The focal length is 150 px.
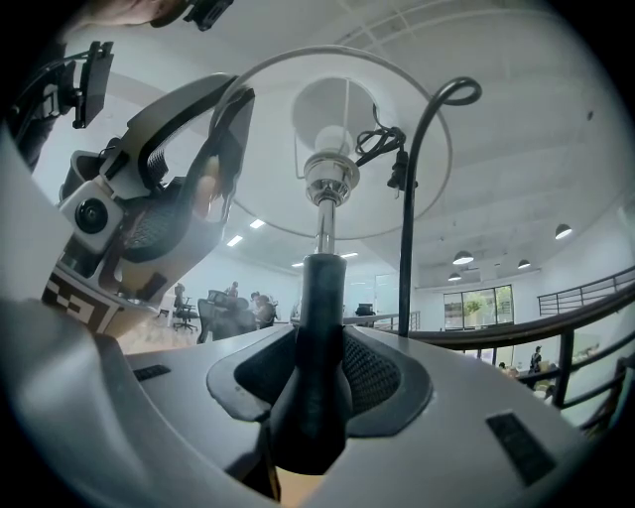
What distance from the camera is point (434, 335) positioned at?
49.5cm

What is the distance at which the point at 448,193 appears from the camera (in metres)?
2.616

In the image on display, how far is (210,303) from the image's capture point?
1536 millimetres

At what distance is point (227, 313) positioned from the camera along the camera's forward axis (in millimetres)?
1503

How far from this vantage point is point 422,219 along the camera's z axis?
3.624 m

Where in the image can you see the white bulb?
(332, 141)
